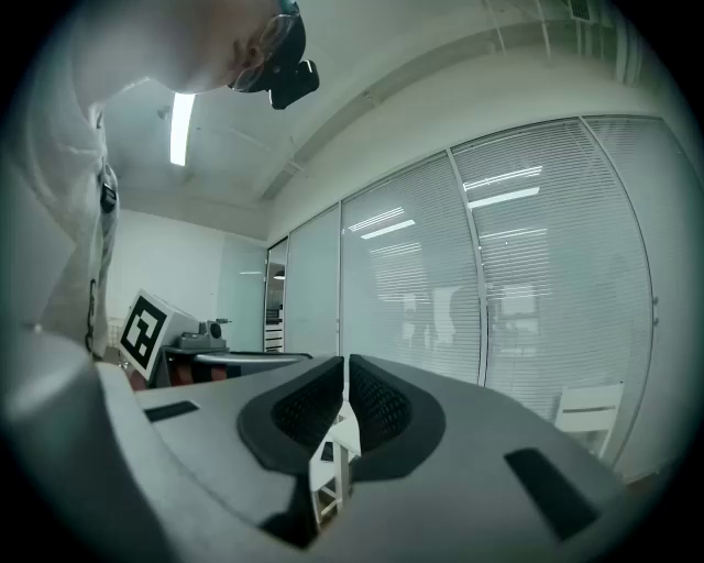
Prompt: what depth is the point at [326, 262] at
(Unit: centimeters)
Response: 161.5 cm

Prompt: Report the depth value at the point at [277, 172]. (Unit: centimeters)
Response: 221.7 cm

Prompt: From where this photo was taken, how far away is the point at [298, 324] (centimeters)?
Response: 181.6 cm

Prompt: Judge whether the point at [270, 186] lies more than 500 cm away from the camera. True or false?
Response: false

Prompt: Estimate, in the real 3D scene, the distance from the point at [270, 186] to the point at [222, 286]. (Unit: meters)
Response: 2.025 m

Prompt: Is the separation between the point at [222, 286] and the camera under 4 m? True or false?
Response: true

